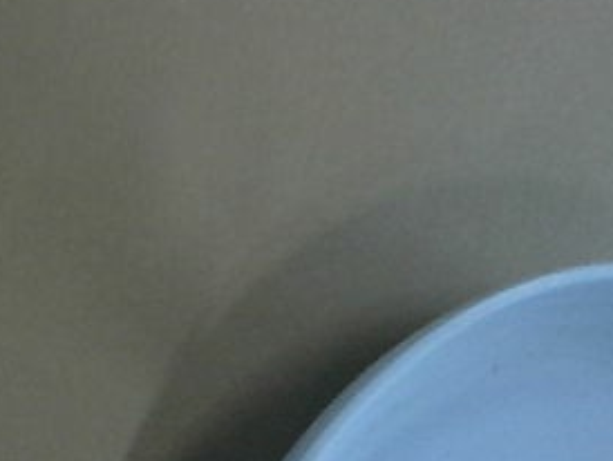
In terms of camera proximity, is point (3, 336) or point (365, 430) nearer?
point (3, 336)

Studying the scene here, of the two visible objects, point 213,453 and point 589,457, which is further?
point 589,457

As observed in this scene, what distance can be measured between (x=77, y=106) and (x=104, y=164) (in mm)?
12

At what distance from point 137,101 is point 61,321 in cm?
4.4

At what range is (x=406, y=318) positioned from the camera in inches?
9.15

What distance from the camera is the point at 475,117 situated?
0.237 meters

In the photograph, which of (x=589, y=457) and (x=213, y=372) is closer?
(x=213, y=372)

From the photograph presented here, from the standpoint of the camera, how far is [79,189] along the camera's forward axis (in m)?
0.192

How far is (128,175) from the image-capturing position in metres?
0.197

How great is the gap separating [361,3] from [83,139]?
0.221 feet

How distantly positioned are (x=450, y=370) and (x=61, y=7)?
0.109 metres

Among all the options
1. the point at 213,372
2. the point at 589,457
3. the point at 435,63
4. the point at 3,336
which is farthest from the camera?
the point at 589,457

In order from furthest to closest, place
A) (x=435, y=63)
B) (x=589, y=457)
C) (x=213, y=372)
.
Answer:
(x=589, y=457) → (x=435, y=63) → (x=213, y=372)

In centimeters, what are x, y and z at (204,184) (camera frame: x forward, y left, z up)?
(20.5, 2.0, 0.9)

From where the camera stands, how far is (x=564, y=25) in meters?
0.248

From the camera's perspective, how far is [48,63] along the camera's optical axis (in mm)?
187

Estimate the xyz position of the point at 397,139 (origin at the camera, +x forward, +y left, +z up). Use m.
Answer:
(0.227, -0.019, 0.020)

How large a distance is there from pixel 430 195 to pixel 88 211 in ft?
0.259

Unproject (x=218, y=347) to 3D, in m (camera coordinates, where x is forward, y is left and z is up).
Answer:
(0.210, 0.018, -0.024)

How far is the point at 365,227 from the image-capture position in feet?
0.739

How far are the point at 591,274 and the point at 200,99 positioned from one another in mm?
90

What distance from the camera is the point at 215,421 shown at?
21.1 centimetres

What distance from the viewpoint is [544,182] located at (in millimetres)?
249
